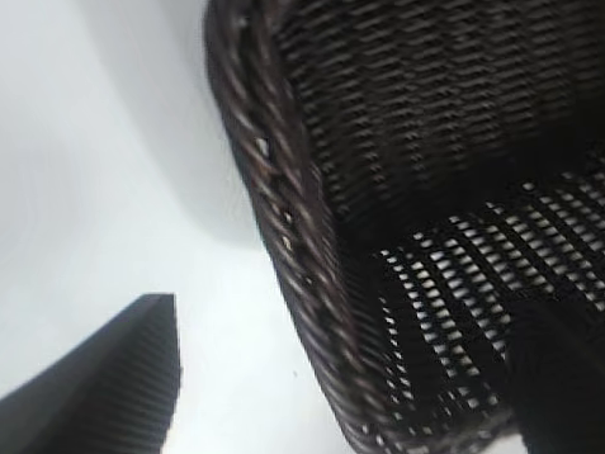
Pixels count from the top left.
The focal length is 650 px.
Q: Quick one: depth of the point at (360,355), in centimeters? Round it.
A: About 22 cm from the camera.
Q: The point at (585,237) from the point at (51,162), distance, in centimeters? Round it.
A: Estimated: 23 cm.
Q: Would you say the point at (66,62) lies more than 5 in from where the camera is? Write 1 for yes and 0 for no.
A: 1
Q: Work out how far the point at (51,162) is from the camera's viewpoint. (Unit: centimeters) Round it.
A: The point at (51,162) sits about 26 cm away.
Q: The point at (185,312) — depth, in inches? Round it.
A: 12 in, roughly.
